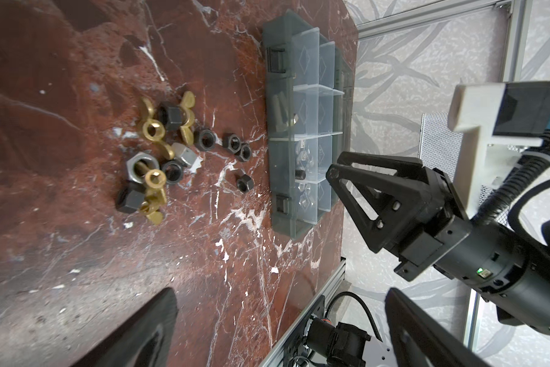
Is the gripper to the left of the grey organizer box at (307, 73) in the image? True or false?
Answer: True
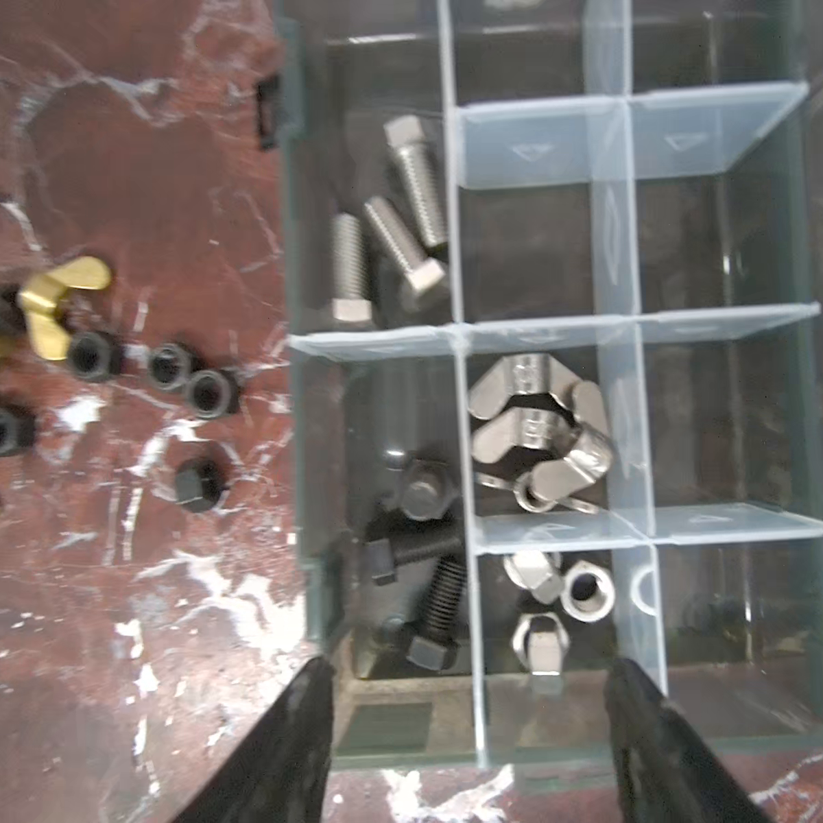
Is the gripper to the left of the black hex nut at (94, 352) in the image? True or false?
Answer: False
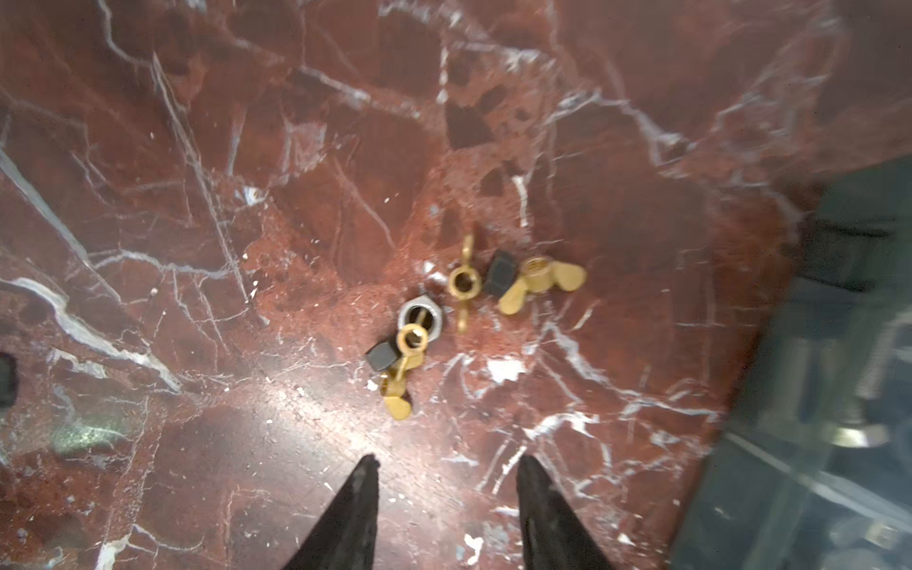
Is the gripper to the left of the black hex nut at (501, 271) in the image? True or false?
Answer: True
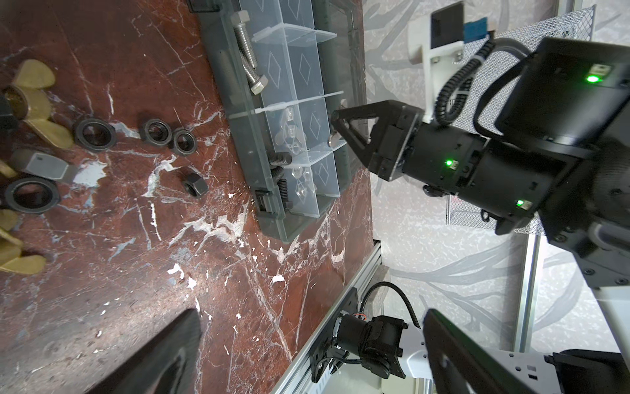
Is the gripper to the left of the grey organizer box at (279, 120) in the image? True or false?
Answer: False
